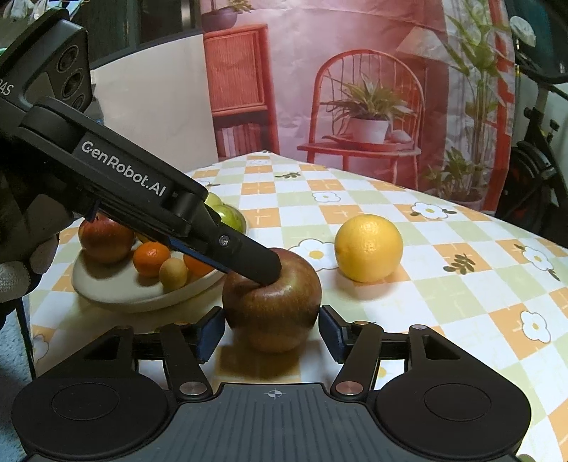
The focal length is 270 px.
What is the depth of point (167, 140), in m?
1.107
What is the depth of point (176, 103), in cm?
101.1
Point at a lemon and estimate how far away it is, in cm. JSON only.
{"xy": [369, 244], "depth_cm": 18.9}
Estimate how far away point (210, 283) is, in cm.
20.5
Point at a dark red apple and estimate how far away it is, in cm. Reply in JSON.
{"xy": [275, 316], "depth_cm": 12.4}
